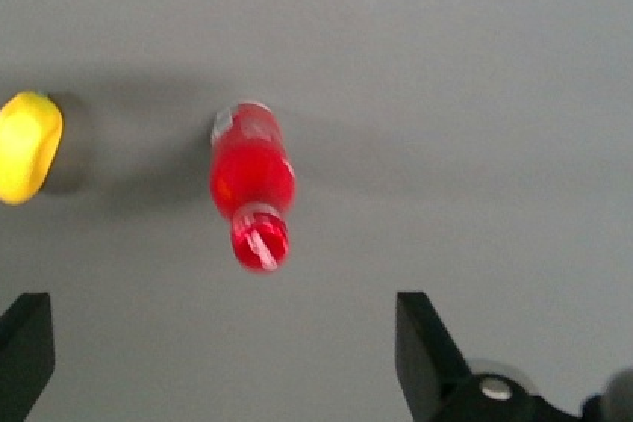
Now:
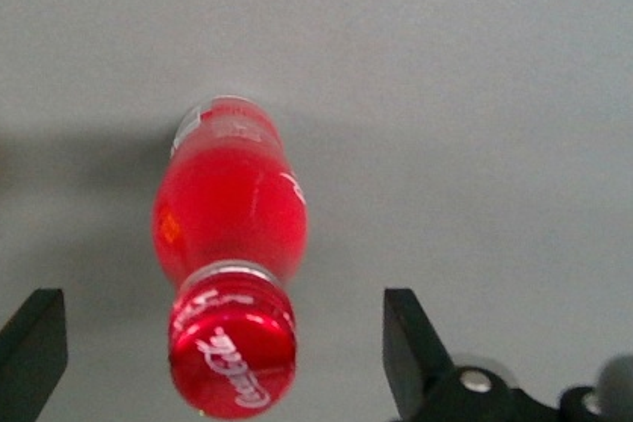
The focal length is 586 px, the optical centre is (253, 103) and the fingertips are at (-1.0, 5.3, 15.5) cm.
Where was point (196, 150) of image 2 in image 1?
[233, 145]
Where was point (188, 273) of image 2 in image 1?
[236, 211]
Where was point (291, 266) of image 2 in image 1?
[285, 210]
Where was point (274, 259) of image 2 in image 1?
[279, 205]
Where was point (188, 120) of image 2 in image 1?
[222, 117]
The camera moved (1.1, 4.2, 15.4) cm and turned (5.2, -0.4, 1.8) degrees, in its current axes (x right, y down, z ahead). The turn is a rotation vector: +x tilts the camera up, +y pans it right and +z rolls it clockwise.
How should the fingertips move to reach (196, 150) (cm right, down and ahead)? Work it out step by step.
Match in image 1: (233, 145)
Lens distortion: small
With the camera's turn undone = (233, 145) rotated by (-5.2, 0.4, -1.8) degrees = (239, 199)
Shift in y = 199 - 150 = 49 px
Pixels from centre = 199 - 103 = 96 px
Depth = (focal length · move down - pixels from centre · move ahead) / shift = (586 · 4.2 - 96 · 15.4) / 49 = (2461.2 - 1478.4) / 49 = 982.8 / 49 = 20.1 cm
Right of the camera = (x - centre x) · depth / focal length = (196 - 253) · 20.1 / 586 = -2.0 cm
Down from the camera = (y - centre y) · depth / focal length = (150 - 103) · 20.1 / 586 = 1.6 cm
From the fingertips = (right, down, depth) - fingertips = (-2.0, 1.6, 20.1) - (-1.0, 5.3, 15.5) = (-1.0, -3.7, 4.6) cm
If I closed now, would that point be between the fingertips? no
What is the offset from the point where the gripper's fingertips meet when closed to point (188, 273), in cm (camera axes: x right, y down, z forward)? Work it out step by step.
Match in image 1: (236, 211)
Lens distortion: small
With the camera's turn undone = (236, 211) rotated by (-5.2, 0.4, -1.8) degrees = (244, 267)
Shift in x = 244 - 188 = 56 px
Pixels from centre = 244 - 253 = -9 px
Depth = (focal length · move right - pixels from centre · move ahead) / shift = (586 · 1.1 - (-9) · 15.4) / 56 = (644.6 - (-138.6)) / 56 = 783.2 / 56 = 14.0 cm
Right of the camera = (x - centre x) · depth / focal length = (188 - 253) · 14.0 / 586 = -1.6 cm
Down from the camera = (y - centre y) · depth / focal length = (273 - 103) · 14.0 / 586 = 4.1 cm
From the fingertips = (right, down, depth) - fingertips = (-1.6, 4.1, 14.0) - (-1.0, 5.3, 15.5) = (-0.6, -1.2, -1.5) cm
If I closed now, would that point be between the fingertips? maybe
